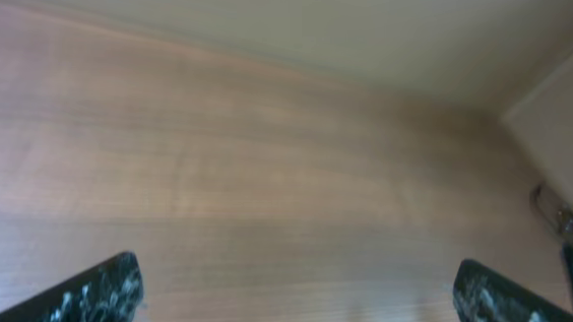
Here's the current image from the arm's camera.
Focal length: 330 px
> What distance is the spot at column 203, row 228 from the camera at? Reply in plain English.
Judging by eye, the spot at column 203, row 228 is 40.3 centimetres from the camera.
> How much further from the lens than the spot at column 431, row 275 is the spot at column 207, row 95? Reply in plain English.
The additional distance from the camera to the spot at column 207, row 95, beyond the spot at column 431, row 275, is 7.6 centimetres.
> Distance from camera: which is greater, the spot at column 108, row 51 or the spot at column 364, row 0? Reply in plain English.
Between the spot at column 108, row 51 and the spot at column 364, row 0, the greater distance from the camera belongs to the spot at column 364, row 0.
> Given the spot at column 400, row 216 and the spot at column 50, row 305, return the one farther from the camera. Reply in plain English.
Between the spot at column 400, row 216 and the spot at column 50, row 305, the more distant from the lens is the spot at column 400, row 216.
